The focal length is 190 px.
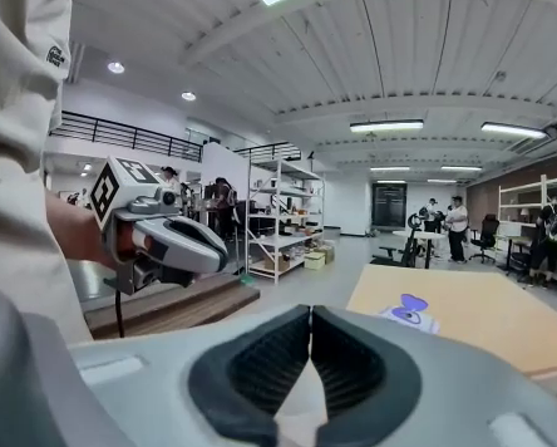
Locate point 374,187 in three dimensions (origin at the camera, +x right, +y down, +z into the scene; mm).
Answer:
(3177, -1188, 5672)

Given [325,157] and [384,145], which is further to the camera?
[325,157]

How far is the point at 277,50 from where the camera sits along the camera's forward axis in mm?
1707

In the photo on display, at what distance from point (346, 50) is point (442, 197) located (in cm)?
583.5

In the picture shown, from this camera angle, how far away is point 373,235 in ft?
18.997

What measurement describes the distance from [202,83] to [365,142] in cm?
389.1

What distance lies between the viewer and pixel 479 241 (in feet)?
10.331

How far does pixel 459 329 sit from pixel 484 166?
6736mm

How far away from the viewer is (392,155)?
185.19 inches

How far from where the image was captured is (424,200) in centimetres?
506.0

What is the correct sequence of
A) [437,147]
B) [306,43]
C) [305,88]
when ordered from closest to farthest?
[306,43] < [305,88] < [437,147]

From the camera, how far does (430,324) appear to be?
1.592 ft

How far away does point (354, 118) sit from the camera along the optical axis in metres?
3.198

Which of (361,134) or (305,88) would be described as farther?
(361,134)

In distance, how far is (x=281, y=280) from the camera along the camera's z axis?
3069mm

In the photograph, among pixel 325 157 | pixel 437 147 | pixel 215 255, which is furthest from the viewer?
pixel 325 157

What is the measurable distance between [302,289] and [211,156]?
7.949 metres

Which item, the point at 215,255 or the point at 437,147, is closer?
the point at 215,255

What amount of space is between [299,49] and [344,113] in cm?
134.9

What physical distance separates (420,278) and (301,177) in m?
3.555

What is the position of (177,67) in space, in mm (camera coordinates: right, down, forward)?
(-1271, -1794, 1738)

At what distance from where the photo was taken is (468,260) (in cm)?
328.5

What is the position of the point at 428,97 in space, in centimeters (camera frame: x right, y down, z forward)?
(214.5, -187.2, 188.5)
